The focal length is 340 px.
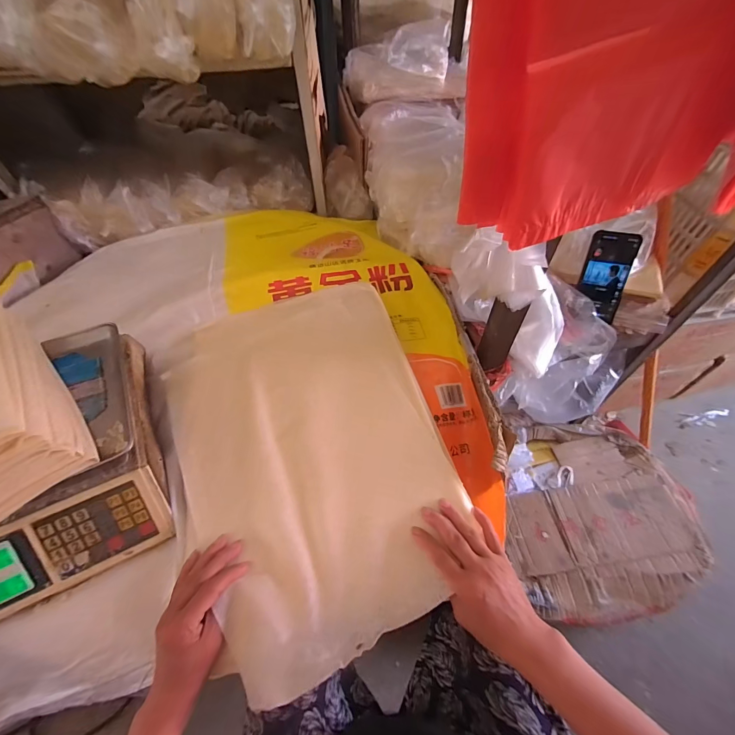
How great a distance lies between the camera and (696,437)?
3.345ft

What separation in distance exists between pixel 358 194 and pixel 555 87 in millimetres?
718

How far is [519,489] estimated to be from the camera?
2.689ft

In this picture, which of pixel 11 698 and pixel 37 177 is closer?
pixel 11 698

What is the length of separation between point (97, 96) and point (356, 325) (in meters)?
1.054

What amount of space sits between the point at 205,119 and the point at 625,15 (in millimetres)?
1612

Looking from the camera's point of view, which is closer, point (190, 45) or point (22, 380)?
point (22, 380)

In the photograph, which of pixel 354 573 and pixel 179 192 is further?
pixel 179 192

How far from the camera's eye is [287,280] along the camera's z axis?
0.653 m

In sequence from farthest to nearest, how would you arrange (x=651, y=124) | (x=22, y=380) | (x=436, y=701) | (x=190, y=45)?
(x=190, y=45)
(x=436, y=701)
(x=22, y=380)
(x=651, y=124)

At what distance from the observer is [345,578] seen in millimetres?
374

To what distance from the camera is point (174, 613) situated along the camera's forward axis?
342mm

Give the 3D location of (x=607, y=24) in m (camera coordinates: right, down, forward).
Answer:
(0.135, -0.192, 0.189)

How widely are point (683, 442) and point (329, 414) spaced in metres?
1.136

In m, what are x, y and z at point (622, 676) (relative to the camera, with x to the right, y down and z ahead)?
(0.541, 0.656, 0.716)

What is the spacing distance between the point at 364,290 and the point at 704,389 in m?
1.126

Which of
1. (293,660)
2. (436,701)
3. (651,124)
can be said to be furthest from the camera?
(436,701)

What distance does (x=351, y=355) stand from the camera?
1.761 ft

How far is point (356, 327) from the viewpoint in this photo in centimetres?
56.9

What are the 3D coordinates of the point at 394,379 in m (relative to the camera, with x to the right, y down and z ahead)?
(0.040, 0.018, 0.507)

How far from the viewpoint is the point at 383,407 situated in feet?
1.604

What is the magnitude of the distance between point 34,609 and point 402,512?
0.433 m

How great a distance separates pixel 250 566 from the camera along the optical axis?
0.387m
